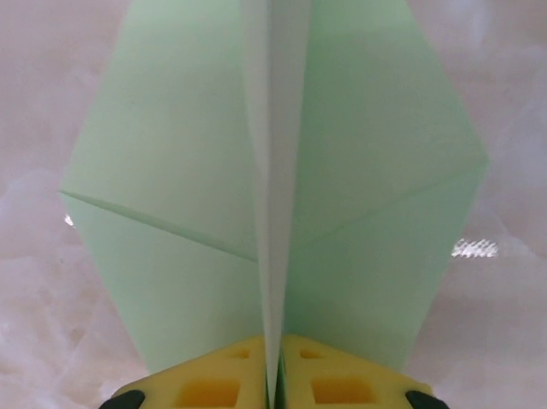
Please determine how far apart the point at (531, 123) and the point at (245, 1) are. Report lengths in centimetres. 7.9cm
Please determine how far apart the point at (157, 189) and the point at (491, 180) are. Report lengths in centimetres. 8.7cm
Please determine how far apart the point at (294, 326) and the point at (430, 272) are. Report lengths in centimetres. 3.9cm
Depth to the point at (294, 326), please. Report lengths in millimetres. 98mm
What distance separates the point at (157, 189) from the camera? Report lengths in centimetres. 9.6cm
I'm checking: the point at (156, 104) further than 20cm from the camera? no
